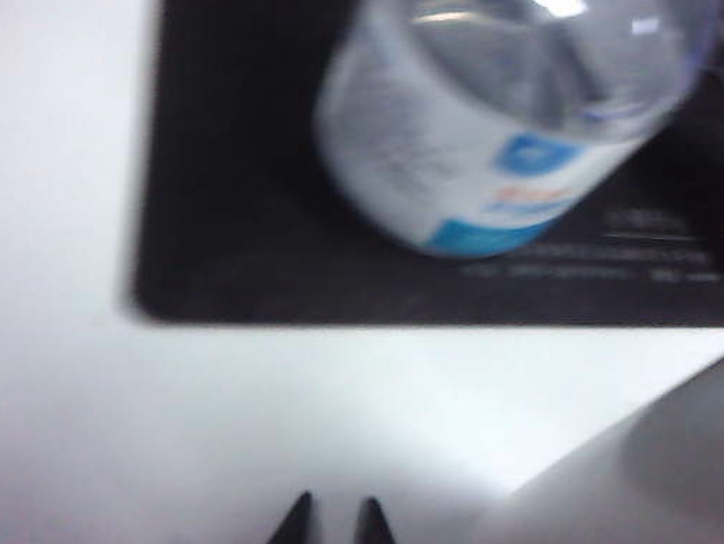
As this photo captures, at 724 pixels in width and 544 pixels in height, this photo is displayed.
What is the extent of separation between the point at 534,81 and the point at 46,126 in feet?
0.423

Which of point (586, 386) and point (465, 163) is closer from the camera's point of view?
point (465, 163)

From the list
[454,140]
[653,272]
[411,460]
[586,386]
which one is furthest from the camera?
[653,272]

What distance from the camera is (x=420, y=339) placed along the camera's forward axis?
0.184 m

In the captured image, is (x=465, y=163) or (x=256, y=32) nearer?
(x=465, y=163)

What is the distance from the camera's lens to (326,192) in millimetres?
193

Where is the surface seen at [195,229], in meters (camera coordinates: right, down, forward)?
(-0.045, -0.011, 0.177)

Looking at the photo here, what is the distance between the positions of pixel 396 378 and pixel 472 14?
3.73 inches

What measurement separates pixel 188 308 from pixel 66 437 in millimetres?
39

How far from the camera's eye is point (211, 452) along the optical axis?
0.156m

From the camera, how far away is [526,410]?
0.184 meters

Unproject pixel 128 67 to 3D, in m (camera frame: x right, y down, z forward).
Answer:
(-0.068, -0.060, 0.193)

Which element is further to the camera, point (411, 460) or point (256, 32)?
point (256, 32)

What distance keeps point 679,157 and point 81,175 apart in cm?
19.3

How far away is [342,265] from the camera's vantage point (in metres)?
0.184

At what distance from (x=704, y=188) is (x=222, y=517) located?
189mm

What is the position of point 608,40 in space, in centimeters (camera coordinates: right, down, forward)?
(5.2, -4.9, 13.3)

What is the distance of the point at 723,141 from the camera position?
21.4cm

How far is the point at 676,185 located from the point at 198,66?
0.171 meters

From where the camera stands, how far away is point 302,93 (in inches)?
8.19

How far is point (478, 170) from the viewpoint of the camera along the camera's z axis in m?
0.148

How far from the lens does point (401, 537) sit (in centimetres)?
16.0

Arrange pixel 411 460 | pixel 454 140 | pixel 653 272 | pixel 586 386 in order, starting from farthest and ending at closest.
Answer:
pixel 653 272 > pixel 586 386 > pixel 411 460 > pixel 454 140
